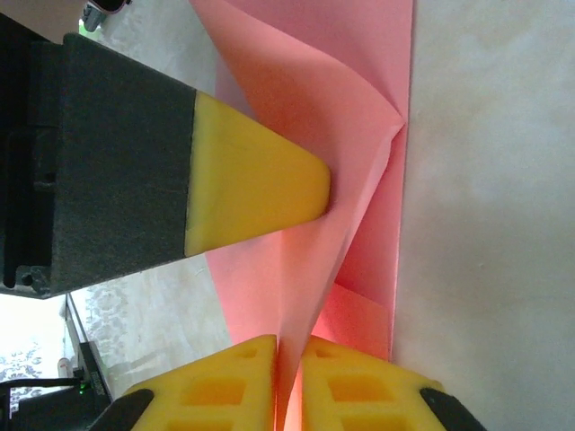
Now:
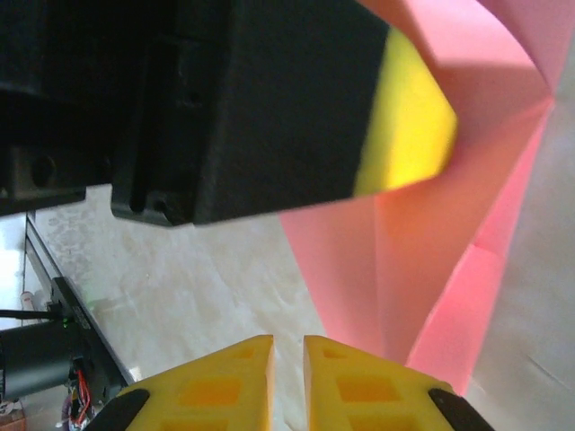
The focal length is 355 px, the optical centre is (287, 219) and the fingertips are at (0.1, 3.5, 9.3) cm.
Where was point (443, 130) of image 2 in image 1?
[303, 176]
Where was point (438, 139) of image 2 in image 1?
[298, 185]
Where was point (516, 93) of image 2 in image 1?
[373, 130]
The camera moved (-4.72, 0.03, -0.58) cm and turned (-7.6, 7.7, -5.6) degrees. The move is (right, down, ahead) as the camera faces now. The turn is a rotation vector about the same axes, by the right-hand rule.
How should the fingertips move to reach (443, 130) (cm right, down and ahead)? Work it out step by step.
Same point in image 1: (303, 176)
Lens distortion: small
Without the rotation = (303, 176) rotated by (7.6, -7.7, 5.6) degrees = (262, 126)
Disparity in x = 262 − 443 = -181 px
Pixels from centre = 262 − 287 = -25 px
Depth = (focal length × move right − pixels from centre × move ahead) / disparity = (355 × (-4.72) − (-25) × (-0.58)) / (-181) = (-1675.6 − 14.5) / (-181) = -1690.1 / (-181) = 9.3 cm
Right of the camera = (x − centre x) × depth / focal length = (443 − 287) × 9.3 / 355 = 4.1 cm
Down from the camera = (y − centre y) × depth / focal length = (130 − 219) × 9.3 / 355 = -2.3 cm
From the fingertips = (right, down, depth) − fingertips = (4.1, -2.3, 9.3) − (0.1, 3.5, 9.3) = (4.0, -5.8, 0.0) cm
Between the fingers? no
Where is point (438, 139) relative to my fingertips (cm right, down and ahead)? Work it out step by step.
Same point in image 1: (298, 185)
Lens distortion: small
Without the rotation = (298, 185) rotated by (7.6, -7.7, 5.6) degrees = (256, 135)
Disparity in x = 256 − 438 = -182 px
Pixels from centre = 256 − 287 = -31 px
Depth = (focal length × move right − pixels from centre × move ahead) / disparity = (355 × (-4.72) − (-31) × (-0.58)) / (-182) = (-1675.6 − 17.98) / (-182) = -1693.58 / (-182) = 9.3 cm
Right of the camera = (x − centre x) × depth / focal length = (438 − 287) × 9.3 / 355 = 4.0 cm
Down from the camera = (y − centre y) × depth / focal length = (139 − 219) × 9.3 / 355 = -2.1 cm
From the fingertips = (right, down, depth) − fingertips = (4.0, -2.1, 9.3) − (0.1, 3.5, 9.3) = (3.9, -5.6, 0.0) cm
Between the fingers? no
